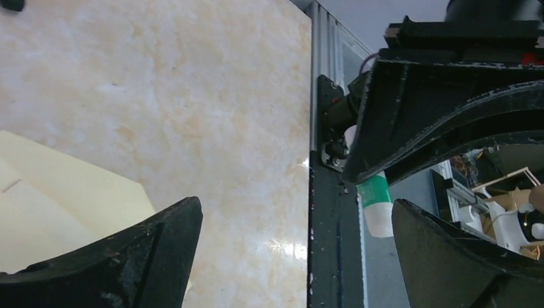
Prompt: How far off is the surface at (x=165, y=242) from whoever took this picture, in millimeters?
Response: It's about 112 millimeters away.

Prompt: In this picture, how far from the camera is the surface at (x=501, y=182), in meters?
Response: It's roughly 3.470 meters from the lens.

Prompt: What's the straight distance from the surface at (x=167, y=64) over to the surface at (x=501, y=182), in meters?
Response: Just about 4.060 meters.

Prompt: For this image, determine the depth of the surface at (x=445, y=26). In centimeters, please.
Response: 18.6 centimeters, roughly.

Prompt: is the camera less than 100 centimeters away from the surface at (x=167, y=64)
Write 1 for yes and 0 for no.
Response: 1

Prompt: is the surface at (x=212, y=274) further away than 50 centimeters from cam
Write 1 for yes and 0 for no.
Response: 0

